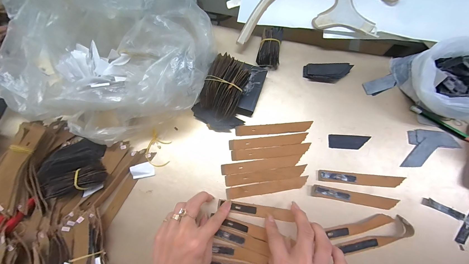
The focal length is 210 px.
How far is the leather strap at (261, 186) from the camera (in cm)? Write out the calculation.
Opposite edges: (225, 194), (306, 181)
True size ≈ 12.4 cm
Apparent size = √((306 − 225)² + (194 − 181)²) = 82 px
Depth = focal length × true size / apparent size = 210 × 12.4 / 82 = 31.8 cm
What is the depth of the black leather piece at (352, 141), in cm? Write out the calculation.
Opposite edges: (328, 136), (370, 138)
True size ≈ 6.8 cm
Apparent size = √((370 − 328)² + (138 − 136)²) = 42 px
Depth = focal length × true size / apparent size = 210 × 6.8 / 42 = 34.0 cm
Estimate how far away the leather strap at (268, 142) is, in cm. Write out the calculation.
Opposite edges: (229, 145), (305, 137)
True size ≈ 12.4 cm
Apparent size = √((305 − 229)² + (145 − 137)²) = 76 px
Depth = focal length × true size / apparent size = 210 × 12.4 / 76 = 34.3 cm
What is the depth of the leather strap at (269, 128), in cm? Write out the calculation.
Opposite edges: (235, 131), (310, 126)
True size ≈ 12.4 cm
Apparent size = √((310 − 235)² + (131 − 126)²) = 75 px
Depth = focal length × true size / apparent size = 210 × 12.4 / 75 = 34.7 cm
